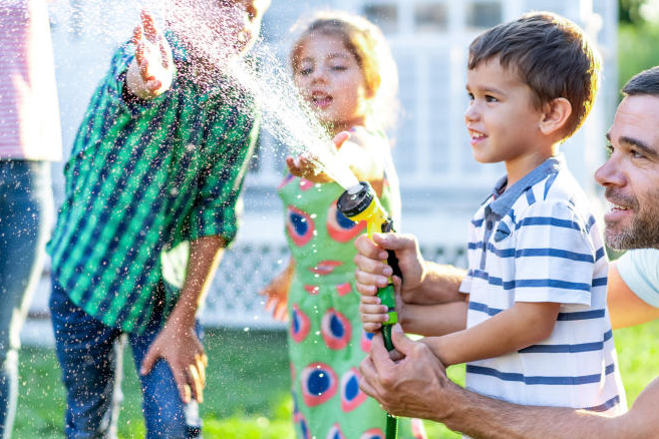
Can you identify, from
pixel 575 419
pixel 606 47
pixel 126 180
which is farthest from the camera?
pixel 606 47

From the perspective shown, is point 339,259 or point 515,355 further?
point 339,259

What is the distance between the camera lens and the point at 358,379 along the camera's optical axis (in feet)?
8.19

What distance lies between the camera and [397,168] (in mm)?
7476

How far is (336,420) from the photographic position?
251 cm

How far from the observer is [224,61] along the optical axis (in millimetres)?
2356

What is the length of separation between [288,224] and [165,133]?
0.49m

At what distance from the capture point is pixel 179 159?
235 cm

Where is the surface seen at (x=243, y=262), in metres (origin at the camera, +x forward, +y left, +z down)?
(6.09, 0.55, 0.27)

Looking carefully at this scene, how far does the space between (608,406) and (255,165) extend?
4678mm

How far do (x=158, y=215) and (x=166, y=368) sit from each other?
0.37 metres

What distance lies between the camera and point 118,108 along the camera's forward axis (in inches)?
89.9

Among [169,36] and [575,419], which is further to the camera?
[169,36]

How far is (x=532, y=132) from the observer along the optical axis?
2.03 meters

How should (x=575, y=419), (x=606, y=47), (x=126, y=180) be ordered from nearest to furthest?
1. (x=575, y=419)
2. (x=126, y=180)
3. (x=606, y=47)

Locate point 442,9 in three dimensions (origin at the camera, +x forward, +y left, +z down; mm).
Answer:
(8411, -995, -1846)

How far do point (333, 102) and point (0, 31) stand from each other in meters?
0.87

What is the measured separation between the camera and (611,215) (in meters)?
2.03

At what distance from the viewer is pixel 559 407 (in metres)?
1.92

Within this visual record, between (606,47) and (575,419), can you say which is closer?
(575,419)

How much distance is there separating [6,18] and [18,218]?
52 centimetres

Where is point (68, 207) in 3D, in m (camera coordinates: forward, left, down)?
(2.41, 0.66, -0.03)

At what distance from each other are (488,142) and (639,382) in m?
3.06
